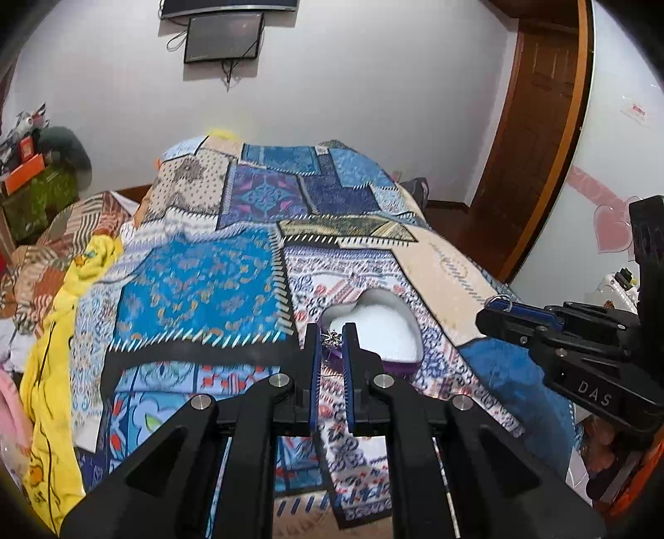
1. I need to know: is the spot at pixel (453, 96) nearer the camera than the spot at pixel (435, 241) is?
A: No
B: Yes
A
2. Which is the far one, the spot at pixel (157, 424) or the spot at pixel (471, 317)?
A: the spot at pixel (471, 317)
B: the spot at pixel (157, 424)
A
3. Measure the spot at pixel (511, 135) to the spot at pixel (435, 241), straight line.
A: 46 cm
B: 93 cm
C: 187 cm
C
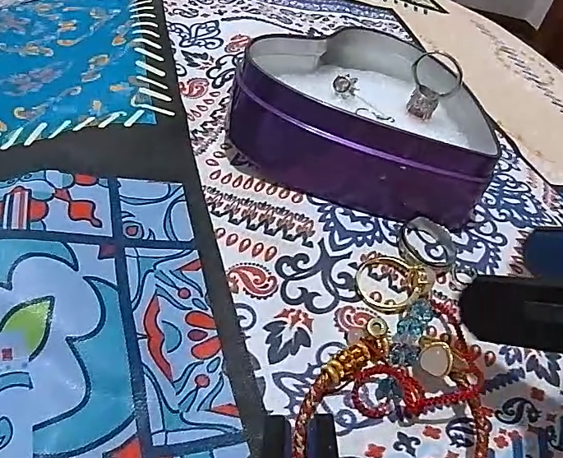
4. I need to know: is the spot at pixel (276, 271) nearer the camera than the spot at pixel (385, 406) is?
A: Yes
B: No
B
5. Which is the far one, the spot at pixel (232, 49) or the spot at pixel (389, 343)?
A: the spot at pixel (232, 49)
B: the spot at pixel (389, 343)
A
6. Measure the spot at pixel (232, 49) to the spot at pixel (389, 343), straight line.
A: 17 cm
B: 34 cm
A
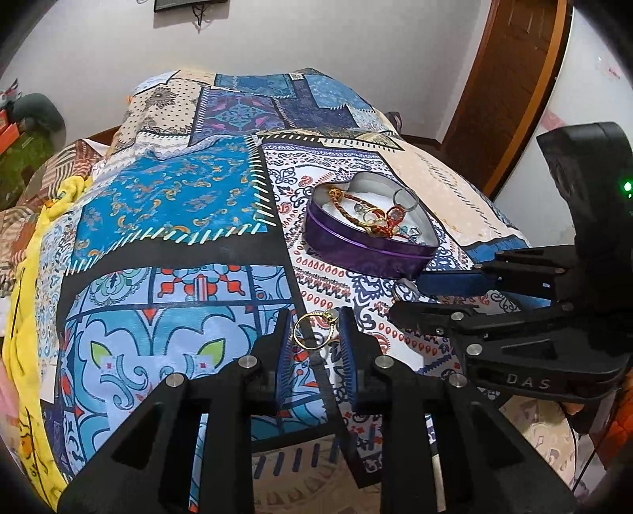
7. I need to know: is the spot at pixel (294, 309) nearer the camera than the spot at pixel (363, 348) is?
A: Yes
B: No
B
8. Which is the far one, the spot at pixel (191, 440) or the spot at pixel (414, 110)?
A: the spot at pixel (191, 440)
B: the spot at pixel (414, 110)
B
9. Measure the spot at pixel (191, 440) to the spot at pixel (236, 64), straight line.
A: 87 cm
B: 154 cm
B
